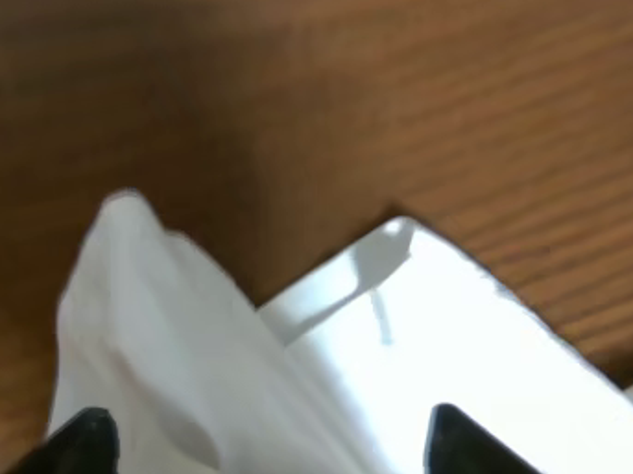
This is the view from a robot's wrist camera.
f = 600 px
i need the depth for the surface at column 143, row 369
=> 135 millimeters
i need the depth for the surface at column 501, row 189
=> 170 millimeters
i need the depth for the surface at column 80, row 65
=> 147 millimeters
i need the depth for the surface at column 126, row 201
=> 146 millimeters
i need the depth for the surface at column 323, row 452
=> 144 millimeters
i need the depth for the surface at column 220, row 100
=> 154 millimeters
